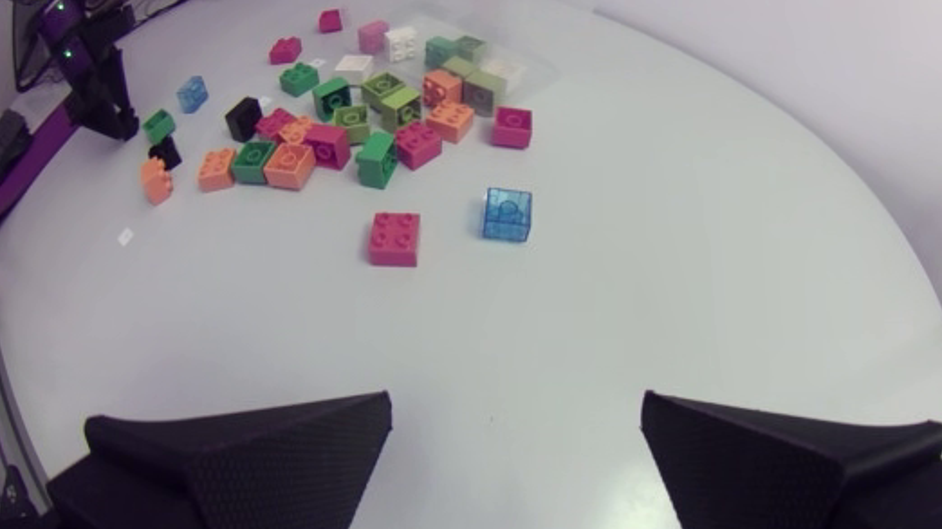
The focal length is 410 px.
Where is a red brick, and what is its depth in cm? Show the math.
Pixel: (394, 237)
Endpoints: (393, 213), (393, 266)
Size in the image = 266 - 213 = 53 px
True size ≈ 3.6 cm
Distance = focal length × true size / size in the image = 410 × 3.6 / 53 = 27.8 cm
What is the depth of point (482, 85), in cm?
32.6
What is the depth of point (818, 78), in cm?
44.7
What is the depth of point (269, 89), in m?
0.344
